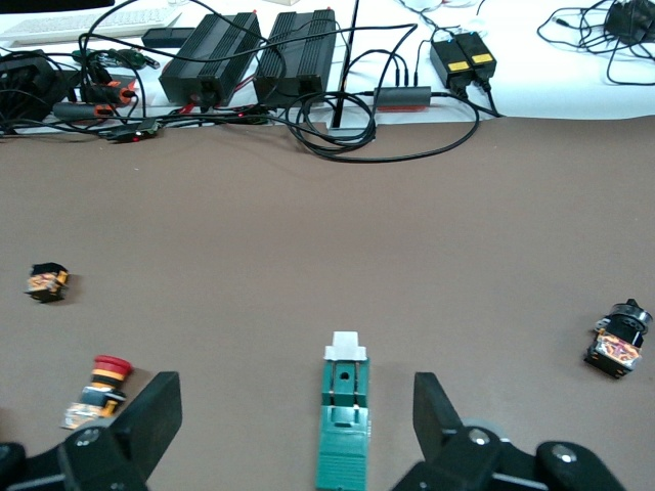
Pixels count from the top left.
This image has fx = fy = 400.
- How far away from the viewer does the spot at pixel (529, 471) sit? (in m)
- 0.100 m, roughly.
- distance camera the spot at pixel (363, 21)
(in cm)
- Close to 87.4 cm.
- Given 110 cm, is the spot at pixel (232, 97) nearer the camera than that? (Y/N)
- Y.
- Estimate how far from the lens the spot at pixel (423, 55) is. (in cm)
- 76.1 cm from the camera.
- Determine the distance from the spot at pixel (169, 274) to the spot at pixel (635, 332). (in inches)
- About 20.5 in.
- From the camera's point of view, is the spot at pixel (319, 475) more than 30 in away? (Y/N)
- N.
